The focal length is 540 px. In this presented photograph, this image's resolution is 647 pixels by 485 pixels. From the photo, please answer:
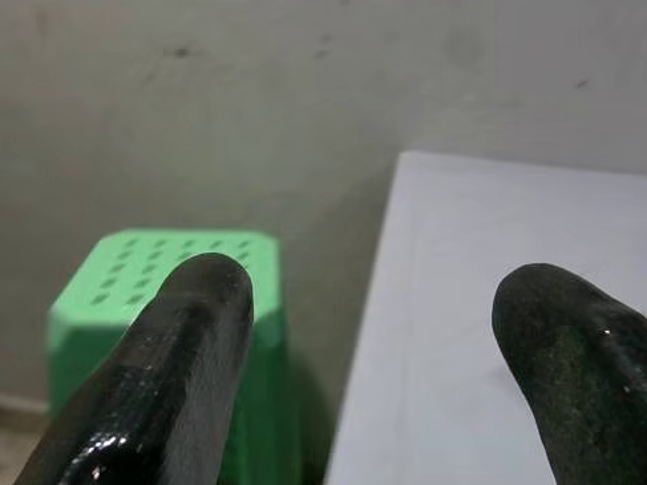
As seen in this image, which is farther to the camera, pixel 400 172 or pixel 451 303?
pixel 400 172

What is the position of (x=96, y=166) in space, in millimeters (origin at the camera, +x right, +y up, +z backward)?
(-370, 124, -889)

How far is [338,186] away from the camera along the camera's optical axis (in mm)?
855

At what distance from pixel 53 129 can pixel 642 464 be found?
3.162ft

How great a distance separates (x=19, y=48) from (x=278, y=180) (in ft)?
1.470

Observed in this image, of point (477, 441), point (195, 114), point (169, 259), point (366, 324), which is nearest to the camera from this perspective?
point (477, 441)

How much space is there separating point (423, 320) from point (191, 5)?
668 millimetres

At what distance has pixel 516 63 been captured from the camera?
80.7 centimetres

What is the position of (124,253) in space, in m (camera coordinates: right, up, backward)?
(-0.262, -0.014, -0.721)

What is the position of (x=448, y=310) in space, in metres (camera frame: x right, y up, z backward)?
(0.080, -0.043, -0.342)

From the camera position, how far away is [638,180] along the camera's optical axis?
814mm

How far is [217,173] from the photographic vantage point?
0.869m

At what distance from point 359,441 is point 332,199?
648 millimetres

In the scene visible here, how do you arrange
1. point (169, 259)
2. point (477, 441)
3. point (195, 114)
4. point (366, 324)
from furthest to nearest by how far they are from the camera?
point (195, 114) > point (169, 259) > point (366, 324) > point (477, 441)

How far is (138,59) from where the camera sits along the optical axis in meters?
0.825

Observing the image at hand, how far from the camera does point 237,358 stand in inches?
3.61

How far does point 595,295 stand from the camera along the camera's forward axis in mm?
81

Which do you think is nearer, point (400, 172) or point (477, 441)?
point (477, 441)

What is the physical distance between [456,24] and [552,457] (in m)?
0.811

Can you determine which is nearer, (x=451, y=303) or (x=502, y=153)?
(x=451, y=303)

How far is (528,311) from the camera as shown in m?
0.090

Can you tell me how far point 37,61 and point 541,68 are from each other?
2.550ft

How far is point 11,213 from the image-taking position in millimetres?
943
